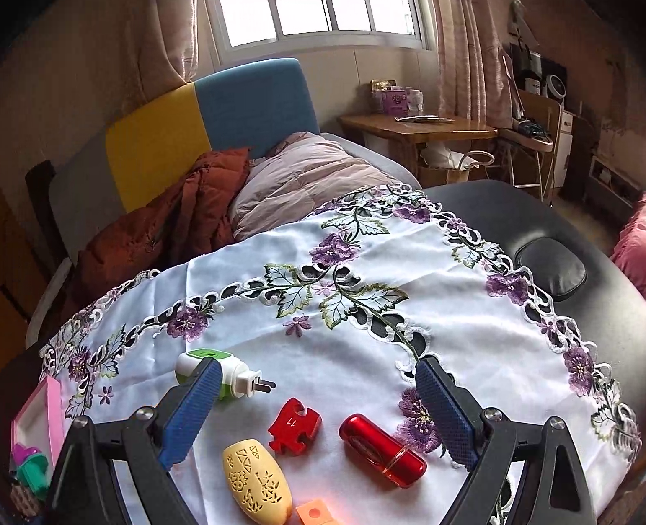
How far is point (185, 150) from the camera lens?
27.94 inches

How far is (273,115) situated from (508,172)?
1.40 meters

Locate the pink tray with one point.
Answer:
[44,404]

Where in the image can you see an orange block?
(320, 520)

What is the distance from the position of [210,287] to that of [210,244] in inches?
10.07

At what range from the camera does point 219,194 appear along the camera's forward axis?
1.859ft

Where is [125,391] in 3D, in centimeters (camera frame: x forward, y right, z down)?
(20.8, -23.3, 14.4)

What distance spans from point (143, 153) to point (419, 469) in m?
1.00

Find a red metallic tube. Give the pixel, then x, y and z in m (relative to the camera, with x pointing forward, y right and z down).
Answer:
[381,451], at (0.137, 0.041, 0.126)

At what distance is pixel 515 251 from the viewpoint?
0.29 meters

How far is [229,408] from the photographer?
19.6 cm

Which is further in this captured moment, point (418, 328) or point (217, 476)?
point (418, 328)

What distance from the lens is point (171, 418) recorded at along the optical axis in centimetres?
5.6

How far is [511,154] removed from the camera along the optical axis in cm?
119.2

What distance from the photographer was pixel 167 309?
0.30 m

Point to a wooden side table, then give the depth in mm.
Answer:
(417, 128), 760 mm

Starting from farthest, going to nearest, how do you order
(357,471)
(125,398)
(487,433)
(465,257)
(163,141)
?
(163,141) → (465,257) → (125,398) → (357,471) → (487,433)

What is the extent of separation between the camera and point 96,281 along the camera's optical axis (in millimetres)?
475

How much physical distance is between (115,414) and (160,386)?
3.09 inches

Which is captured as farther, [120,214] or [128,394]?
[120,214]

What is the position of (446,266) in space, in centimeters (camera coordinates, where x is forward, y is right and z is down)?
(29.1, 15.1, 0.2)
